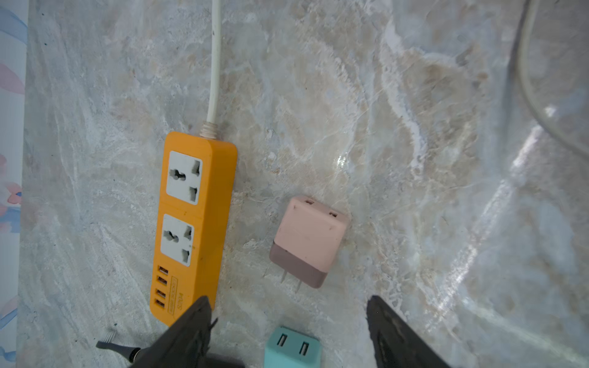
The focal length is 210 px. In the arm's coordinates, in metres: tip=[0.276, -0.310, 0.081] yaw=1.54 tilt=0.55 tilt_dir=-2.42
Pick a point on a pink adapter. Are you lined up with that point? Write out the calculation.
Pink adapter: at (307, 242)
Going straight down, the gripper lands at: (314, 267)
Gap right in the image: about -0.004 m
Gap up in the image: about 0.015 m
Image right, in the arm's axes = (cos(yaw), sin(yaw)) = (cos(1.54), sin(1.54)) = (0.031, 1.000)
Image up, in the arm's axes = (-sin(yaw), cos(yaw)) = (-1.000, 0.031)
Move = gap right * image right + gap up * image up = -0.004 * (0.031, 1.000) + 0.015 * (-1.000, 0.031) = (-0.015, -0.004) m
Target = tip + move = (0.276, -0.310) + (-0.015, -0.004) = (0.261, -0.314) m
Distance to move = sqrt((-0.015)^2 + (-0.004)^2) = 0.016 m
Lined up (within 0.02 m)? 0.016 < 0.02, so yes
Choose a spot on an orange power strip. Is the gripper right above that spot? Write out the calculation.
Orange power strip: at (194, 223)
Going straight down, the gripper lands at: (314, 267)
Gap right in the image: about -0.095 m
Gap up in the image: about 0.020 m
Image right, in the arm's axes = (cos(yaw), sin(yaw)) = (cos(1.54), sin(1.54)) = (0.031, 1.000)
Image up, in the arm's axes = (-sin(yaw), cos(yaw)) = (-1.000, 0.031)
Move = gap right * image right + gap up * image up = -0.095 * (0.031, 1.000) + 0.020 * (-1.000, 0.031) = (-0.023, -0.094) m
Target = tip + move = (0.276, -0.310) + (-0.023, -0.094) = (0.253, -0.404) m
Distance to move = sqrt((-0.023)^2 + (-0.094)^2) = 0.097 m
Lined up (within 0.02 m)? 0.097 >= 0.02, so no
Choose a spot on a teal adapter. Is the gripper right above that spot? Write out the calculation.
Teal adapter: at (291, 350)
Going straight down, the gripper lands at: (314, 267)
Gap right in the image: about -0.019 m
Gap up in the image: about -0.066 m
Image right, in the arm's axes = (cos(yaw), sin(yaw)) = (cos(1.54), sin(1.54)) = (0.031, 1.000)
Image up, in the arm's axes = (-sin(yaw), cos(yaw)) = (-1.000, 0.031)
Move = gap right * image right + gap up * image up = -0.019 * (0.031, 1.000) + (-0.066) * (-1.000, 0.031) = (0.065, -0.021) m
Target = tip + move = (0.276, -0.310) + (0.065, -0.021) = (0.341, -0.331) m
Distance to move = sqrt(0.065^2 + (-0.021)^2) = 0.068 m
Lined up (within 0.02 m)? 0.068 >= 0.02, so no
